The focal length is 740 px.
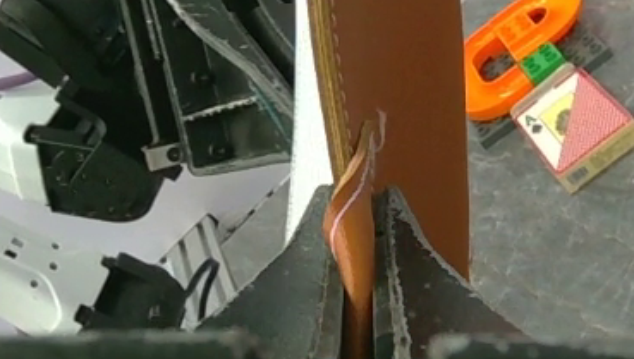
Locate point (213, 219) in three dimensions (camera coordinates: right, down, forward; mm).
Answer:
(-121, 45, 905)

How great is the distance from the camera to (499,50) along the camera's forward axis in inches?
25.86

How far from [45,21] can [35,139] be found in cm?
8.1

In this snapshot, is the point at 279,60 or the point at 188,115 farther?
the point at 188,115

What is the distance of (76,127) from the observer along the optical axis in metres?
0.419

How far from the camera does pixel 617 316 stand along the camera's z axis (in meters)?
0.421

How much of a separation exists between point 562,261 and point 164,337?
47.2cm

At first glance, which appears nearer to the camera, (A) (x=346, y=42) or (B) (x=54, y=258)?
(A) (x=346, y=42)

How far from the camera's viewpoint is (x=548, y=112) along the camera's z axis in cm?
54.6

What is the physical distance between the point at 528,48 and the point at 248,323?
22.43 inches

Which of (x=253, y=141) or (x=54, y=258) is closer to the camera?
(x=253, y=141)

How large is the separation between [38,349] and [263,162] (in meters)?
0.250

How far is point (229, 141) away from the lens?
0.300 m

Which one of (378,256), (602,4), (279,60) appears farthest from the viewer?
(602,4)

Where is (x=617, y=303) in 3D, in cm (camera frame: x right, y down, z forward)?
(17.5, 7.1, 42.6)

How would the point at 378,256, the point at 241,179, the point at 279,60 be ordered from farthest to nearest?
the point at 241,179 → the point at 279,60 → the point at 378,256

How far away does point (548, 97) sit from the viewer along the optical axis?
55.7cm

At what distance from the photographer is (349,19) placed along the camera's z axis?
11.5cm

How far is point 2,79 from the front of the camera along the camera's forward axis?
17.46 inches

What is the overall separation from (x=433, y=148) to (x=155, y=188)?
12.25 inches

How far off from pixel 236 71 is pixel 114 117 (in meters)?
0.138

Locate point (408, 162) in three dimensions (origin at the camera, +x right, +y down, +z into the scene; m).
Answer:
(0.017, -0.003, 0.137)

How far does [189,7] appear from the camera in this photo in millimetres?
281
